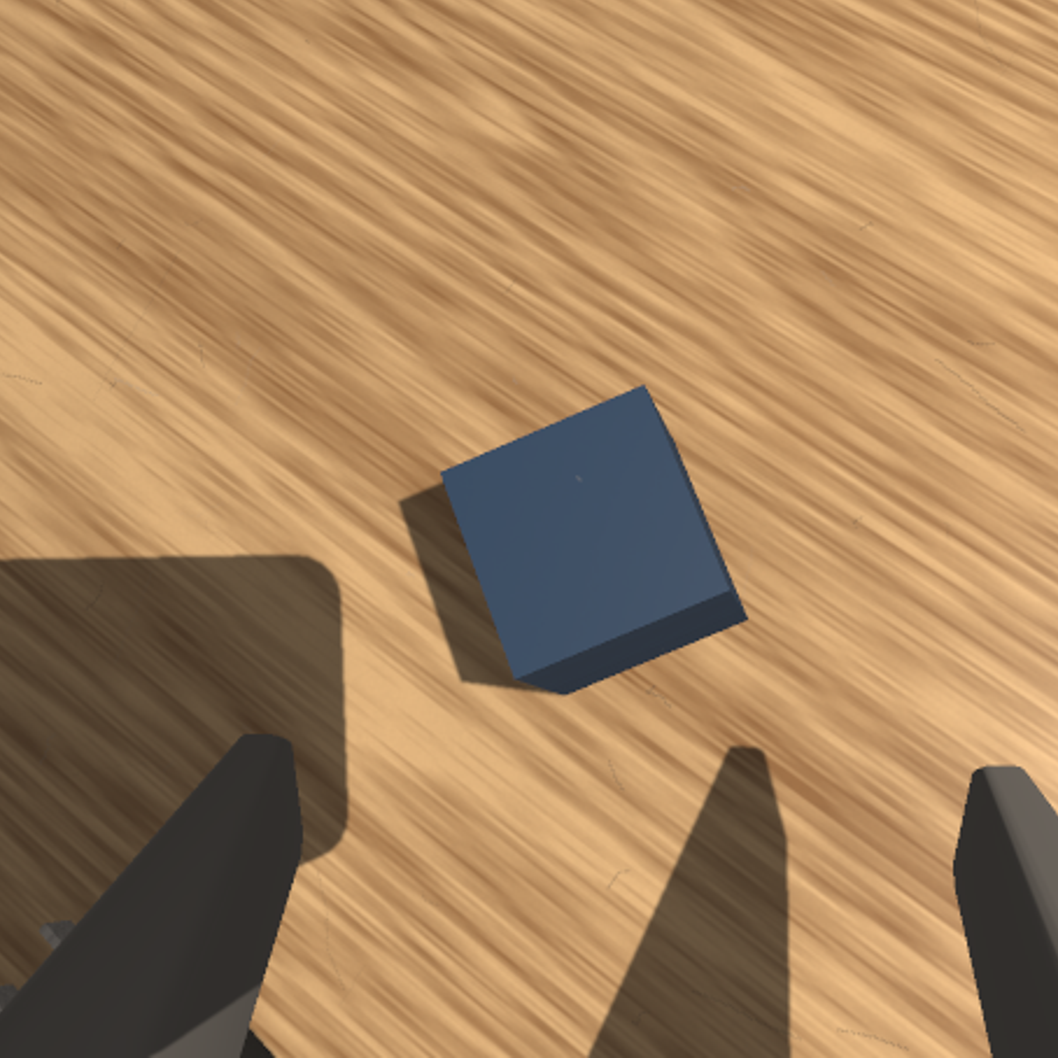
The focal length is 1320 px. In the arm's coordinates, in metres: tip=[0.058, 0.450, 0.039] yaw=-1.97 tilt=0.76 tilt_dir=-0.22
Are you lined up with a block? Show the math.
Block: pixel (593, 546)
Spot straight below the gripper: (697, 801)
Gap right in the picture ≈ -0.012 m
Gap up in the picture ≈ 0.033 m
Picture right, in the arm's axes = (cos(yaw), sin(yaw)) = (cos(-1.97), sin(-1.97)) = (-0.389, -0.921)
Picture up, in the arm's axes = (-sin(yaw), cos(yaw)) = (0.921, -0.389)
Move = gap right × picture right + gap up × picture up = -0.012 × (-0.389, -0.921) + 0.033 × (0.921, -0.389) = (0.035, -0.002) m
Target = tip + move = (0.058, 0.450) + (0.035, -0.002) = (0.093, 0.448) m
Length of the move = √(0.035² + (-0.002)²) = 0.035 m
Lined up (within 0.02 m)? 0.035 ≥ 0.02, so no
